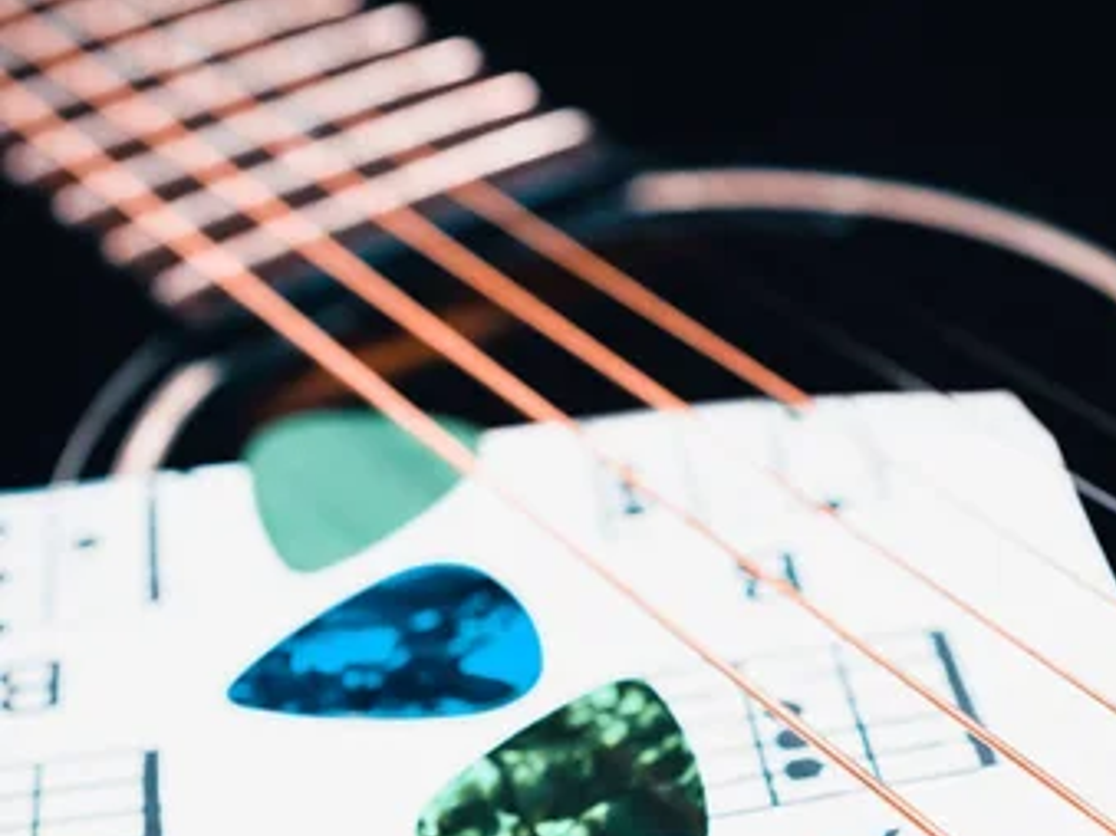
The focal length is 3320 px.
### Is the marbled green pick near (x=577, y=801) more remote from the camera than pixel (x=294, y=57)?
no

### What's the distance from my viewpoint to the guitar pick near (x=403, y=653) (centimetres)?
32.3cm

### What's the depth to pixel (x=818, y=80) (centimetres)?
40.8cm

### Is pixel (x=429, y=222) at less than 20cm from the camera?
no

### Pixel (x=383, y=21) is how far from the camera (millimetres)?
422mm

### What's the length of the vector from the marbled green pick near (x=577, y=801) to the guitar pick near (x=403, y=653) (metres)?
0.028m

